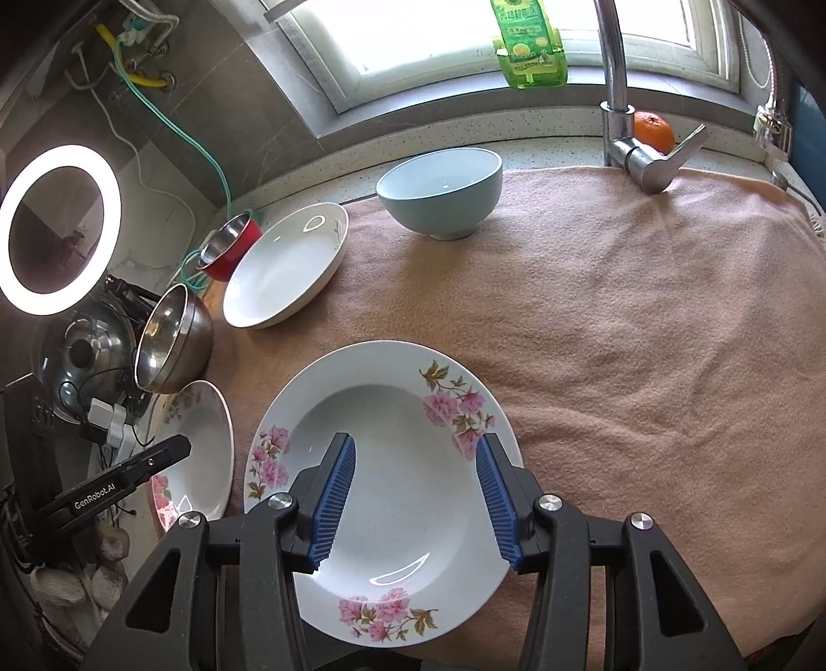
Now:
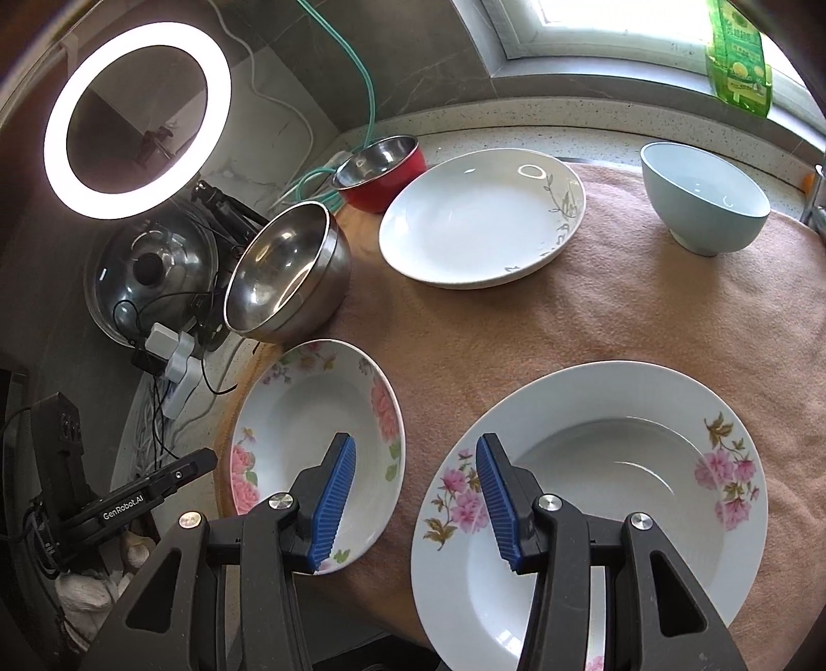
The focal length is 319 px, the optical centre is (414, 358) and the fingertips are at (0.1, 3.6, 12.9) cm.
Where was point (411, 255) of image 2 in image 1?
[242, 309]
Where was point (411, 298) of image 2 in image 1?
[247, 341]
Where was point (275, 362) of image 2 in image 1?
[169, 406]
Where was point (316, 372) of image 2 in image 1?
[193, 407]
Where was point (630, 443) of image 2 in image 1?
[371, 405]
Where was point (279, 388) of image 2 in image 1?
[175, 424]
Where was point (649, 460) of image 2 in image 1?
[392, 415]
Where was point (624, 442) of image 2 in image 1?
[367, 405]
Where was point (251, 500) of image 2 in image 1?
[168, 510]
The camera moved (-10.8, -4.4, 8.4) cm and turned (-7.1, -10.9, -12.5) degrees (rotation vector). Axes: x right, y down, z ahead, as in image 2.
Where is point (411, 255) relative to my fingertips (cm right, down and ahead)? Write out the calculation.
Same point in image 1: (242, 309)
Lens distortion: too large to triangulate
Depth ≈ 26.2 cm
Right of the camera ≈ -0.3 cm
Down from the camera ≈ -8.8 cm
From the fingertips = (right, down, depth) − fingertips = (-0.3, -8.8, 26.2) − (0.1, 3.6, 12.9) = (-0.4, -12.4, 13.3) cm
Would the fingertips close on that exact spot? no
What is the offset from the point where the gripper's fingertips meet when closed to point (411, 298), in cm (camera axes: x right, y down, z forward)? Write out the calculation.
Same point in image 1: (247, 341)
Lens distortion: too large to triangulate
Depth ≈ 26.0 cm
Right of the camera = (x − centre x) × depth / focal length = (411 − 414) × 26.0 / 319 = -0.2 cm
Down from the camera = (y − centre y) × depth / focal length = (298 − 358) × 26.0 / 319 = -4.9 cm
From the fingertips = (right, down, depth) − fingertips = (-0.2, -4.9, 26.0) − (0.1, 3.6, 12.9) = (-0.3, -8.5, 13.1) cm
Would the fingertips close on that exact spot? no
